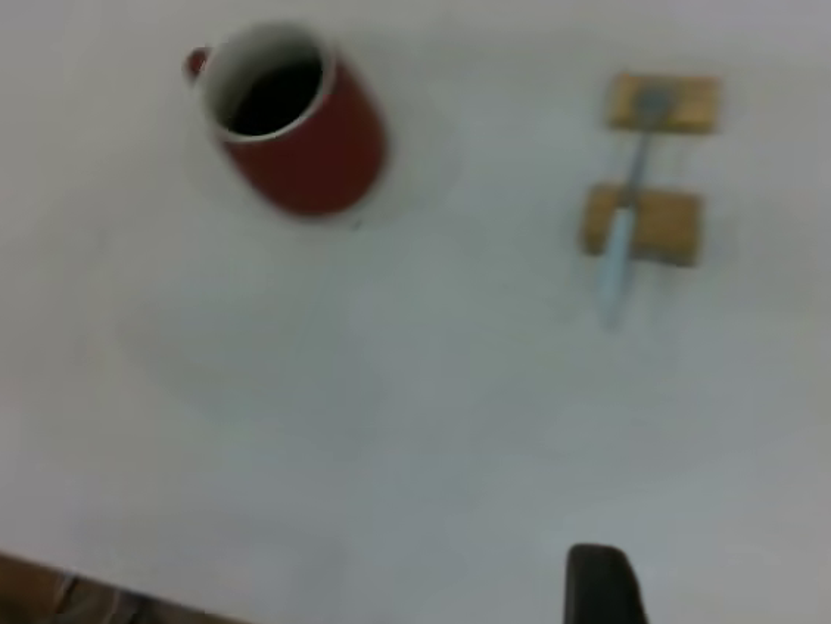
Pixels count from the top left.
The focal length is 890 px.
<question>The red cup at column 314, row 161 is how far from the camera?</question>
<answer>498 mm.</answer>
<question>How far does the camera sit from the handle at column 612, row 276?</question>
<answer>504 mm.</answer>
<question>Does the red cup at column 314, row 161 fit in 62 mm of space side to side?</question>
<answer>Nope.</answer>
